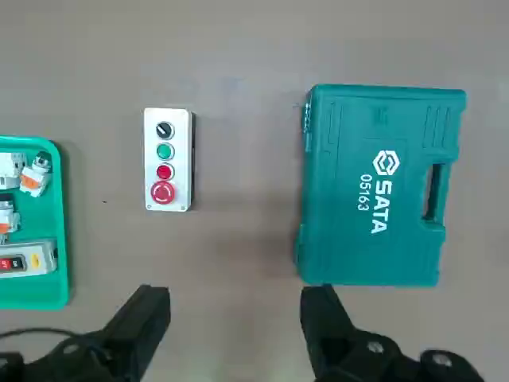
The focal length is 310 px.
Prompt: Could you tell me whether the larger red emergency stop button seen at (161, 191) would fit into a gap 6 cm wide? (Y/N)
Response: Y

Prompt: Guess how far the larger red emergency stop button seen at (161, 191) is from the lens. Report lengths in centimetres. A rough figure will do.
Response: Approx. 50 cm

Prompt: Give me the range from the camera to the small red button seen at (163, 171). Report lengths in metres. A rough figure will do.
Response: Approx. 0.50 m

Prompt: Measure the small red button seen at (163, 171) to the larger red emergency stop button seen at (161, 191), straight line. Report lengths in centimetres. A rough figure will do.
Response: Approx. 3 cm

